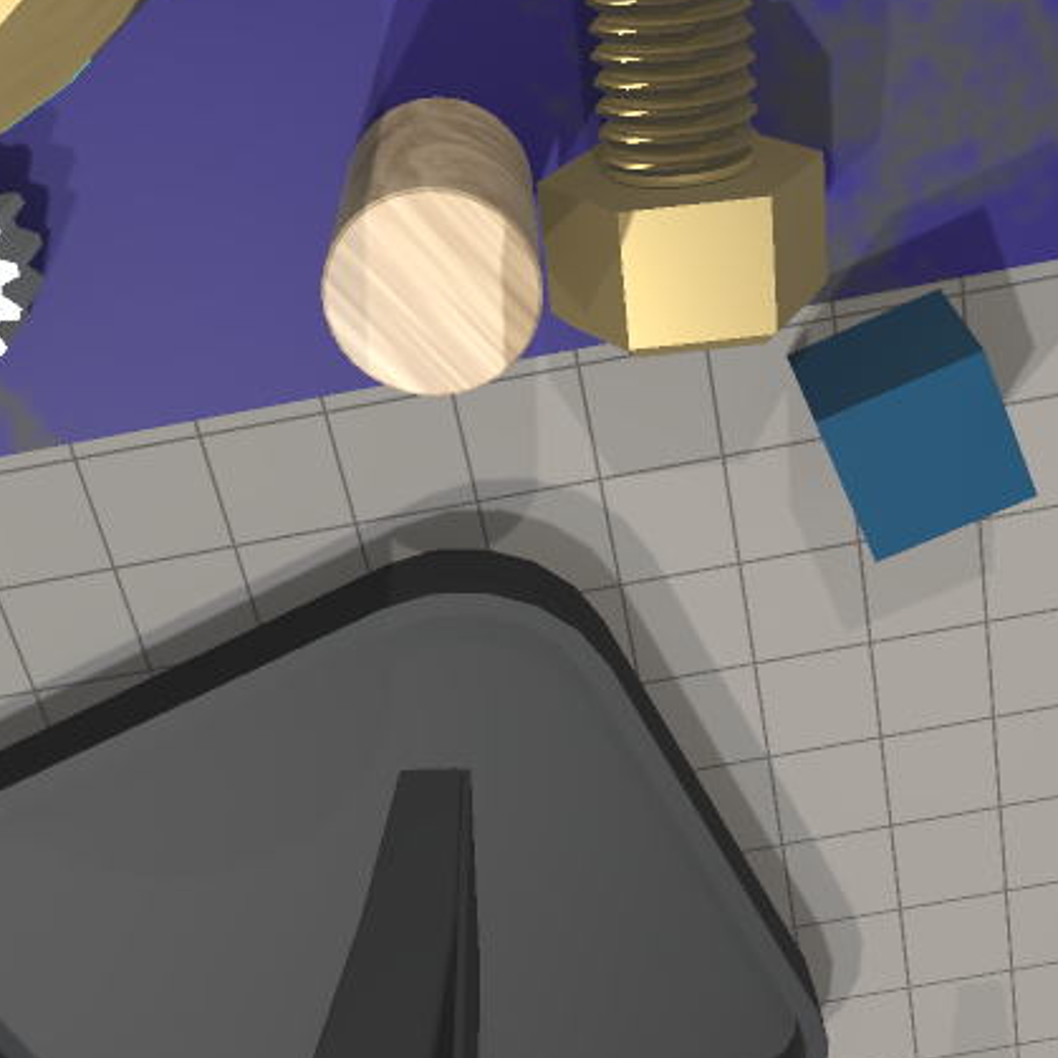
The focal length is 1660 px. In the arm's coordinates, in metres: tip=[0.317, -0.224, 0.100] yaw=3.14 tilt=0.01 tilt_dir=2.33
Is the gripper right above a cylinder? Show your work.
Cylinder: pixel (435, 251)
Spot straight below the gripper: (707, 426)
Gap right in the picture ≈ -0.036 m
Gap up in the picture ≈ 0.042 m
Picture right, in the arm's axes = (cos(yaw), sin(yaw)) = (cos(3.14), sin(3.14)) = (-1.000, 0.002)
Picture up, in the arm's axes = (-sin(yaw), cos(yaw)) = (-0.002, -1.000)
Move = gap right × picture right + gap up × picture up = -0.036 × (-1.000, 0.002) + 0.042 × (-0.002, -1.000) = (0.036, -0.042) m
Goal = tip + move = (0.317, -0.224) + (0.036, -0.042) = (0.353, -0.266) m
Distance to move = √(0.036² + (-0.042)²) = 0.055 m
Lined up (within 0.02 m)? 0.055 ≥ 0.02, so no
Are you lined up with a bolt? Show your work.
Bolt: pixel (677, 124)
Spot straight below the gripper: (707, 426)
Gap right in the picture ≈ -0.007 m
Gap up in the picture ≈ 0.051 m
Picture right, in the arm's axes = (cos(yaw), sin(yaw)) = (cos(3.14), sin(3.14)) = (-1.000, 0.002)
Picture up, in the arm's axes = (-sin(yaw), cos(yaw)) = (-0.002, -1.000)
Move = gap right × picture right + gap up × picture up = -0.007 × (-1.000, 0.002) + 0.051 × (-0.002, -1.000) = (0.007, -0.051) m
Goal = tip + move = (0.317, -0.224) + (0.007, -0.051) = (0.324, -0.275) m
Distance to move = √(0.007² + (-0.051)²) = 0.051 m
Lined up (within 0.02 m)? 0.051 ≥ 0.02, so no
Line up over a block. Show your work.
Block: pixel (912, 425)
Spot straight below the gripper: (707, 426)
Gap right in the picture ≈ 0.024 m
Gap up in the picture ≈ 0.010 m
Picture right, in the arm's axes = (cos(yaw), sin(yaw)) = (cos(3.14), sin(3.14)) = (-1.000, 0.002)
Picture up, in the arm's axes = (-sin(yaw), cos(yaw)) = (-0.002, -1.000)
Move = gap right × picture right + gap up × picture up = 0.024 × (-1.000, 0.002) + 0.010 × (-0.002, -1.000) = (-0.024, -0.010) m
Goal = tip + move = (0.317, -0.224) + (-0.024, -0.010) = (0.293, -0.234) m
Distance to move = √((-0.024)² + (-0.010)²) = 0.026 m
Lined up to begin with (within 0.02 m)? 0.026 ≥ 0.02, so no
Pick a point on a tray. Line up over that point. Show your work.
Tray: pixel (238, 879)
Spot straight below the gripper: (707, 426)
Gap right in the picture ≈ -0.076 m
Gap up in the picture ≈ -0.077 m
Picture right, in the arm's axes = (cos(yaw), sin(yaw)) = (cos(3.14), sin(3.14)) = (-1.000, 0.002)
Picture up, in the arm's axes = (-sin(yaw), cos(yaw)) = (-0.002, -1.000)
Move = gap right × picture right + gap up × picture up = -0.076 × (-1.000, 0.002) + (-0.077) × (-0.002, -1.000) = (0.076, 0.077) m
Goal = tip + move = (0.317, -0.224) + (0.076, 0.077) = (0.393, -0.147) m
Distance to move = √(0.076² + 0.077²) = 0.108 m
Lined up to begin with (within 0.02 m)? 0.108 ≥ 0.02, so no
